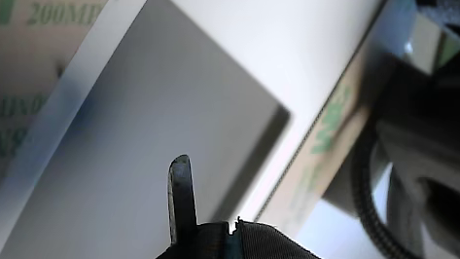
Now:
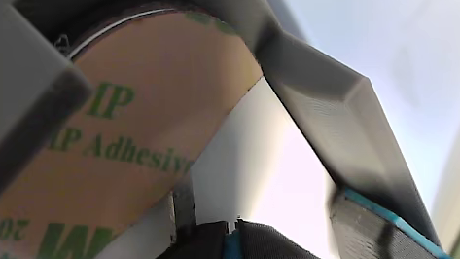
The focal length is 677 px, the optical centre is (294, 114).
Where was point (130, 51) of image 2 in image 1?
out of view
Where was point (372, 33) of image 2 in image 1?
out of view
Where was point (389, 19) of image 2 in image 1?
out of view
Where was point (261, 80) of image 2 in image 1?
out of view
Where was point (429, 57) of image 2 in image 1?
out of view
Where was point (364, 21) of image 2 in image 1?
out of view
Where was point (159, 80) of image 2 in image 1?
out of view
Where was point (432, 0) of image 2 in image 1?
out of view
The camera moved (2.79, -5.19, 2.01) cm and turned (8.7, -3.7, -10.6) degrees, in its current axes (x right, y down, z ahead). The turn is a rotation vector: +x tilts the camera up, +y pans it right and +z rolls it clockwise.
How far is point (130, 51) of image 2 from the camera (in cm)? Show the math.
Same point in image 1: out of view, so can't triangulate
Estimated depth: about 9.3 cm
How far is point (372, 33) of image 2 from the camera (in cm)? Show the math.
Same point in image 1: out of view, so can't triangulate
Estimated depth: about 30.6 cm
